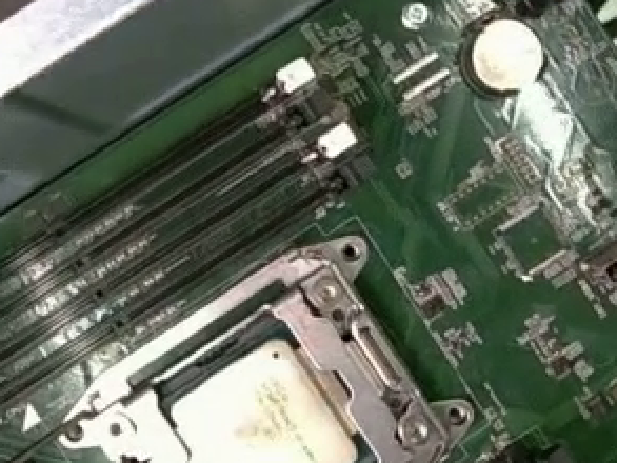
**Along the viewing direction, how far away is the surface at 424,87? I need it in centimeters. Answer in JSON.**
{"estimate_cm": 23.9}

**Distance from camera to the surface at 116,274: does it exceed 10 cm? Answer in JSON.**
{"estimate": true}

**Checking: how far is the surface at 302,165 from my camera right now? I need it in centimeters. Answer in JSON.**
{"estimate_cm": 23.1}

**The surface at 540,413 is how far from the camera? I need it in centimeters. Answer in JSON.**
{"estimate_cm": 24.7}

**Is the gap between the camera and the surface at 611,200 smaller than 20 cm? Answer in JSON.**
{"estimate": false}

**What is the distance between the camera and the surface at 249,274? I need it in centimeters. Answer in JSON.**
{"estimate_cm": 23.7}

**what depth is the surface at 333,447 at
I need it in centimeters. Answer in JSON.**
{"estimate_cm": 23.5}

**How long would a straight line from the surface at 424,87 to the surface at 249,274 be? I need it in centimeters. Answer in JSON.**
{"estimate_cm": 7.3}

